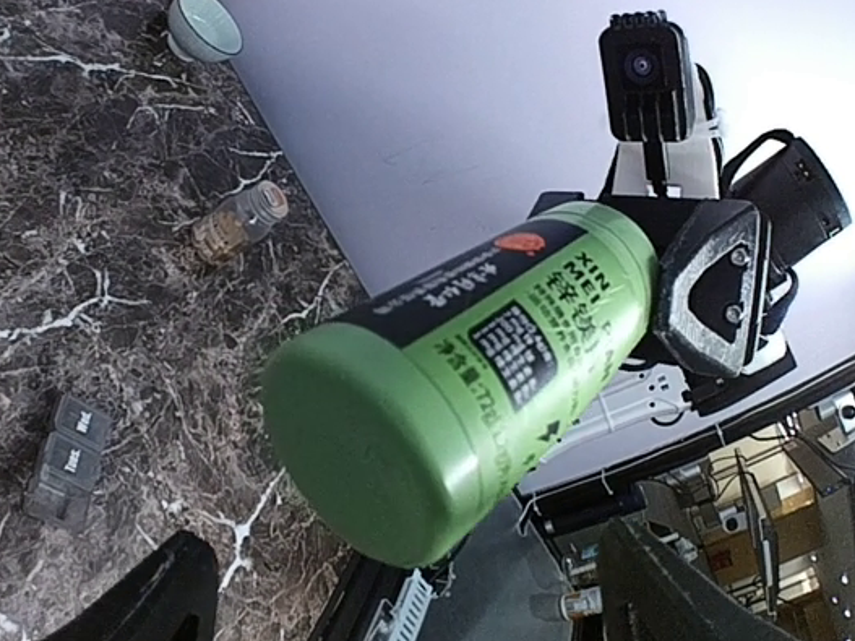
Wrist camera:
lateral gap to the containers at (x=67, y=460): Left by 8 inches
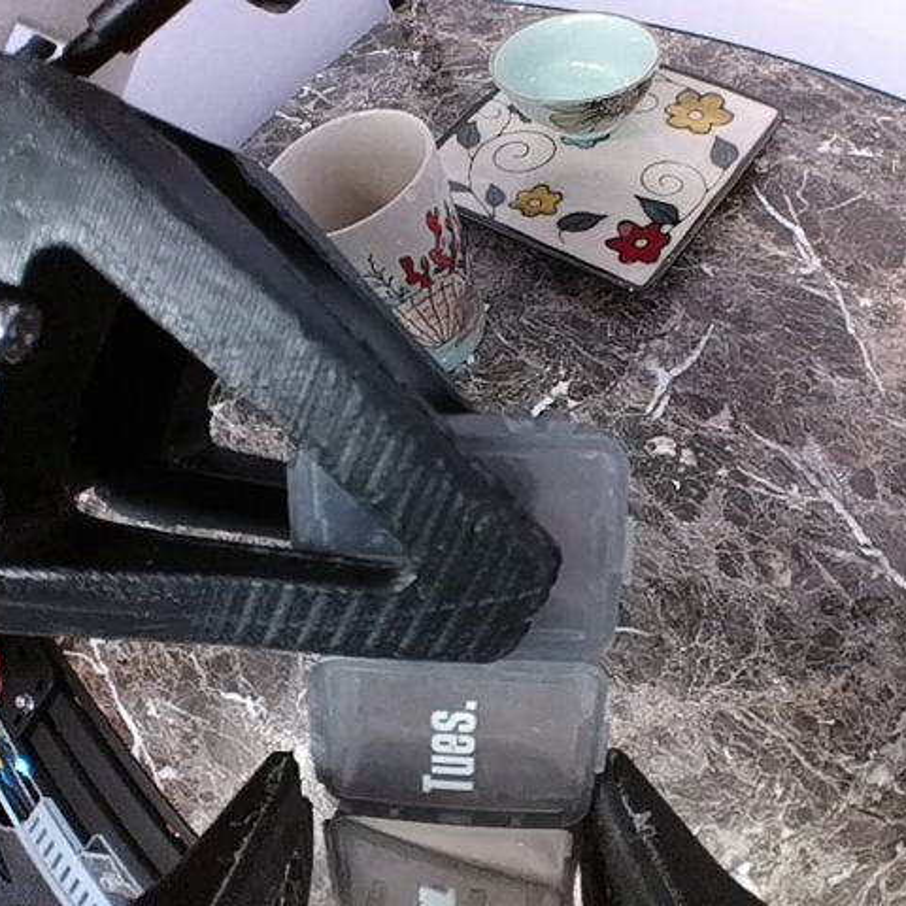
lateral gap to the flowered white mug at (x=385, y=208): Left by 1 inch
